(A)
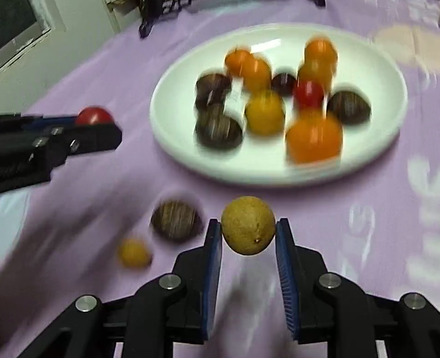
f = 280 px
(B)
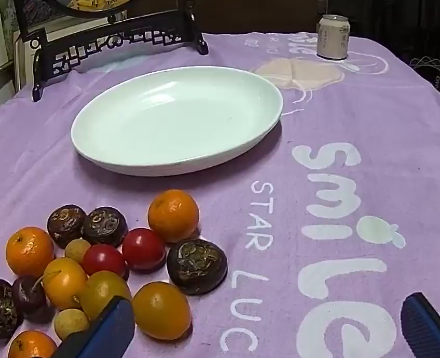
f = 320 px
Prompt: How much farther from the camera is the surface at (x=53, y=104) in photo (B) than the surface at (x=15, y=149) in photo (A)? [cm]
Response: 43.7

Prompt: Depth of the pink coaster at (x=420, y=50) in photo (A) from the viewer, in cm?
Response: 29.3

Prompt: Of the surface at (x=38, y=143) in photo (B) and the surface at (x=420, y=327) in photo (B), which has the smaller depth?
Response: surface at (x=420, y=327) in photo (B)

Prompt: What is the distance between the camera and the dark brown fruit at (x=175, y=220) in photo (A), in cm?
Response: 19.6

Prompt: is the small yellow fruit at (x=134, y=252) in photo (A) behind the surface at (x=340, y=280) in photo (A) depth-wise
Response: Yes.

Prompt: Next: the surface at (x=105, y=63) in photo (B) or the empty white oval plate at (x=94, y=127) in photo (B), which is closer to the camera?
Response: empty white oval plate at (x=94, y=127) in photo (B)

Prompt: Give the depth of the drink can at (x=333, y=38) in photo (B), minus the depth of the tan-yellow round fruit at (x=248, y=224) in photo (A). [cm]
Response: 44.7

